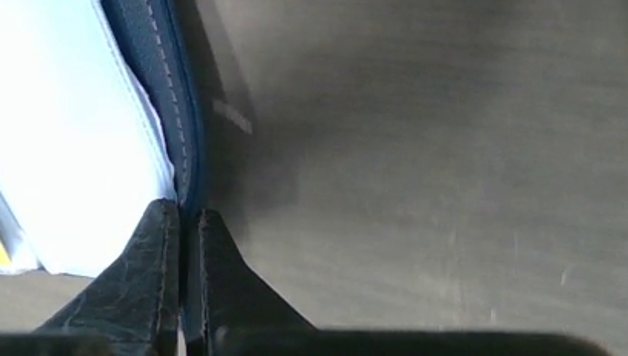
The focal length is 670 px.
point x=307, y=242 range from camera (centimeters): 15.8
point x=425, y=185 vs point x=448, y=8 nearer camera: point x=448, y=8
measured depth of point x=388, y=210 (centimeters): 14.4
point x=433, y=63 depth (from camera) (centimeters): 12.0
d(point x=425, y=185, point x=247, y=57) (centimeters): 4.3
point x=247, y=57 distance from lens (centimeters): 13.1
